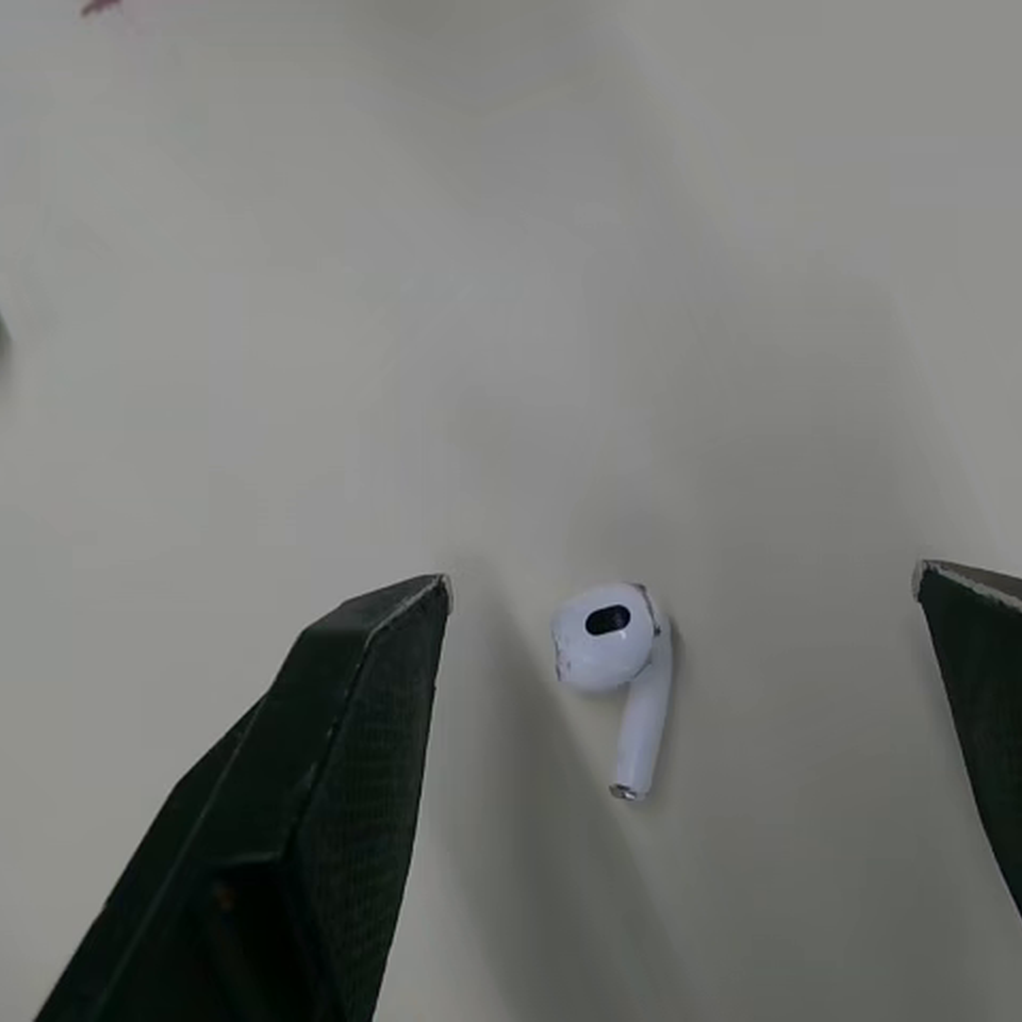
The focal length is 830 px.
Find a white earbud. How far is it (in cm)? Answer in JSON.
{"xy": [610, 633], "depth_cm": 11.7}
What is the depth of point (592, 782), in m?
0.120
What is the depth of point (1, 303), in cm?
12.8
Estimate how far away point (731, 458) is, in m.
0.128
